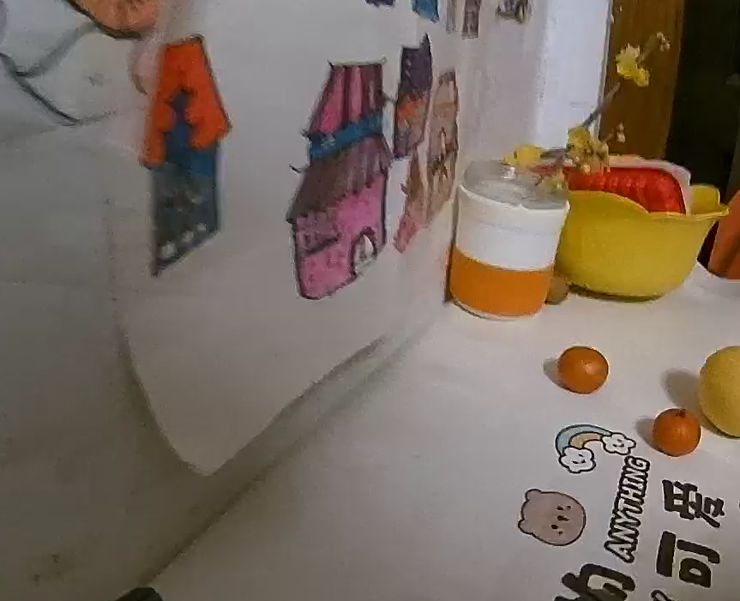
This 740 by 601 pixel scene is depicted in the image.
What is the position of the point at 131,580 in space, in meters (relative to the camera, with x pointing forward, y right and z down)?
(0.217, -0.094, 0.105)

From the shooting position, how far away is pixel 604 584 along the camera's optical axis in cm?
23.8

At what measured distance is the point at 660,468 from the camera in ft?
1.038

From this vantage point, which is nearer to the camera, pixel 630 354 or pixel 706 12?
pixel 630 354

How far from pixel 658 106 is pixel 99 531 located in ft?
2.122

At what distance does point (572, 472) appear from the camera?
1.015 ft

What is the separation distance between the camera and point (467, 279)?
47.1 centimetres

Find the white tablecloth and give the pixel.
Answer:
(364, 532)

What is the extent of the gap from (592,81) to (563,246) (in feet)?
0.822

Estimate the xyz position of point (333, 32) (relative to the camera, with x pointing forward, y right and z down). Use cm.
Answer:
(25.3, -1.5, -11.5)

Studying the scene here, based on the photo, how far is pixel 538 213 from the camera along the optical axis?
1.427 feet

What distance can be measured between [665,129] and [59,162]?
0.624 meters

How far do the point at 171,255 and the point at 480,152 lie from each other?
1.124 feet

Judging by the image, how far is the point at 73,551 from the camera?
7.44 inches

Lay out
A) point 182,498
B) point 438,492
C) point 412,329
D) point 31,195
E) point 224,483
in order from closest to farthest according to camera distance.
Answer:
1. point 31,195
2. point 182,498
3. point 224,483
4. point 438,492
5. point 412,329

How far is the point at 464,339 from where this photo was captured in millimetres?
437

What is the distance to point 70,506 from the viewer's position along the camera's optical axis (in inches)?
7.36

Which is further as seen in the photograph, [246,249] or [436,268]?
[436,268]
